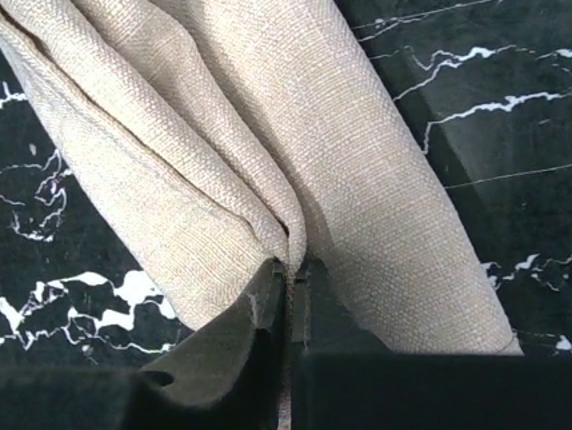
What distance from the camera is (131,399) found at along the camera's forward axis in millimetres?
39

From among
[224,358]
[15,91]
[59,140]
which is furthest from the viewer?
[15,91]

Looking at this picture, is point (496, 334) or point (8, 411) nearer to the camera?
point (8, 411)

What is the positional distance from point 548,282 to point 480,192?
0.084 ft

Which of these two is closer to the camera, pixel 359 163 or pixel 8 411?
pixel 8 411

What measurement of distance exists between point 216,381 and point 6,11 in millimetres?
119

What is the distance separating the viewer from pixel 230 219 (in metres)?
0.15

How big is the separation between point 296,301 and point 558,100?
0.07m

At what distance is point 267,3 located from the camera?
138 mm

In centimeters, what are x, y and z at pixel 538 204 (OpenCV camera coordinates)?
(5.7, -0.2, 12.8)

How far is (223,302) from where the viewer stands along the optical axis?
0.16 m

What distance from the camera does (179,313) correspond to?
16.5 cm

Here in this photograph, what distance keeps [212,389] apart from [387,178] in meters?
0.08

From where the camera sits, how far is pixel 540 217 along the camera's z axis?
0.421 feet

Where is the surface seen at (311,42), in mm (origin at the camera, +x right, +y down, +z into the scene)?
(6, -41, 136)

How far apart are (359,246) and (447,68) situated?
46 mm

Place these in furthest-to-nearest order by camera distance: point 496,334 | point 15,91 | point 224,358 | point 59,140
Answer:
point 15,91 → point 59,140 → point 496,334 → point 224,358

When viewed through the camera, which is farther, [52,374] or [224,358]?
[224,358]

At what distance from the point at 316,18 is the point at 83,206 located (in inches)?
4.15

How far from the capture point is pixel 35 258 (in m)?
0.21

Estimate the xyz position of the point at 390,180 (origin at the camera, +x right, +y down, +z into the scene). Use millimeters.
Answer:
(24, -8, 133)

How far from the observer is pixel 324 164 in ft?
0.46

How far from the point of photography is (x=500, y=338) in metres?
0.13
